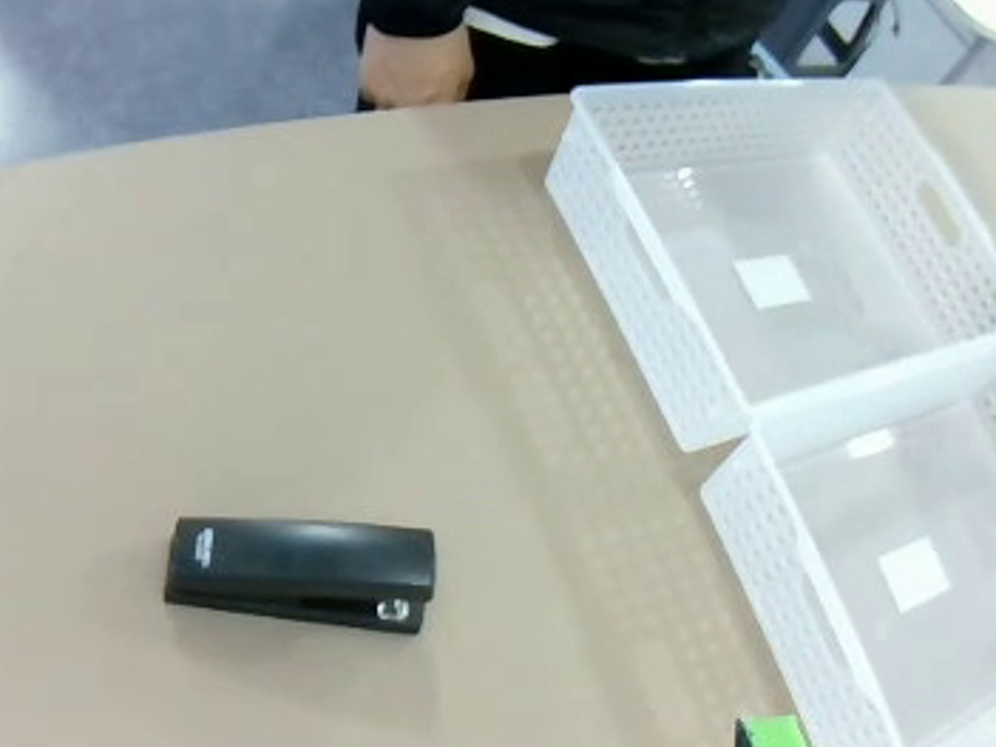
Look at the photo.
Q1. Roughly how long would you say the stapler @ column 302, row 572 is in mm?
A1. Probably 113 mm.

